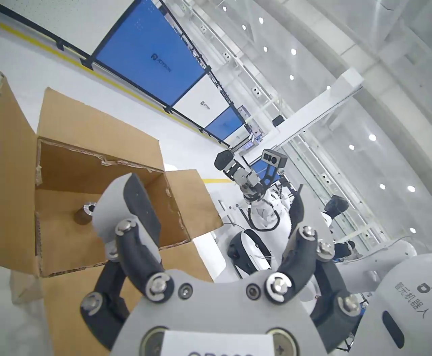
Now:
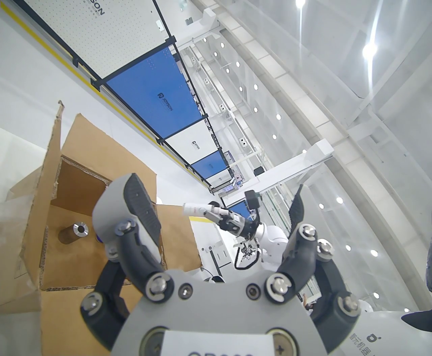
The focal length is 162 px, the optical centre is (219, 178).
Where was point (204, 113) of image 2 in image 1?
[206, 66]
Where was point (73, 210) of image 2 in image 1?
[84, 192]
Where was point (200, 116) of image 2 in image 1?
[203, 71]
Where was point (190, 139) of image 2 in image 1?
[198, 100]
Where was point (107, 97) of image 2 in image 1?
[102, 75]
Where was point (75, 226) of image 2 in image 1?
[85, 206]
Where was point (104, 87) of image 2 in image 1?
[96, 64]
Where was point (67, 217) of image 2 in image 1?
[77, 199]
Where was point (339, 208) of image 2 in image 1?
[371, 146]
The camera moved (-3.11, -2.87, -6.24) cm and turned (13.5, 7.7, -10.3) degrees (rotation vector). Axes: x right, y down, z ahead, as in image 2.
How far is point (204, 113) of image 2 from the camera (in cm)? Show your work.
Same point in image 1: (206, 66)
Lens distortion: small
With the camera's turn undone = (206, 66) rotated by (-13.5, -7.7, 10.3) degrees = (202, 112)
Parallax in x = 202 − 204 = -2 px, too small to triangulate
Depth ≈ 321.2 cm
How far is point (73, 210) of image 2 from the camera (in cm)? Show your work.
Same point in image 1: (84, 192)
Lens distortion: too large to triangulate
Depth ≈ 41.6 cm
